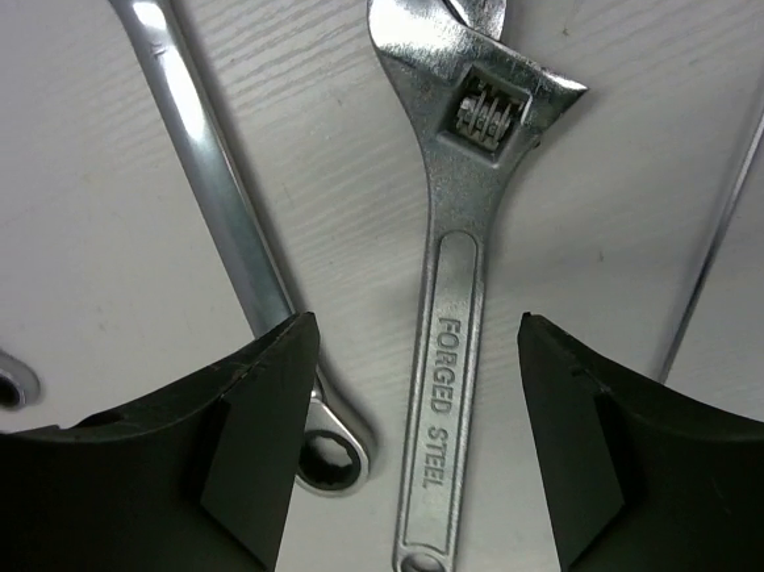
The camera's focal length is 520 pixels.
(1) What distance along the pointing axis separates the jaws from the thin metal rod near 734,196?
Solution: Roughly 3.0 cm.
(2) Would the gripper have to move left or right to meet the thin metal rod near 734,196?
Solution: Pretty sure it's right.
